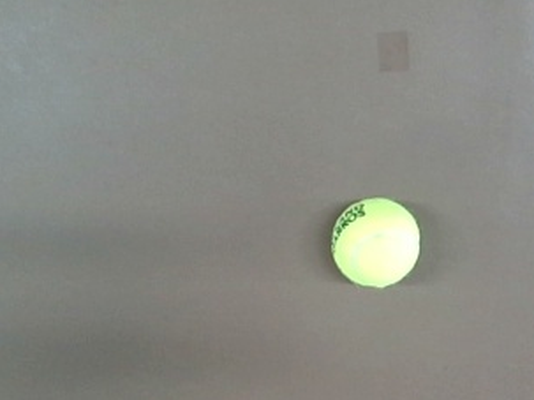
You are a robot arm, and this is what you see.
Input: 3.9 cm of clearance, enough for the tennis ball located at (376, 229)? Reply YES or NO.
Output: NO
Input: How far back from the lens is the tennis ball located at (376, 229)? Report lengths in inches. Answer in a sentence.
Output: From the viewpoint of this photo, the tennis ball located at (376, 229) is 19.7 in away.
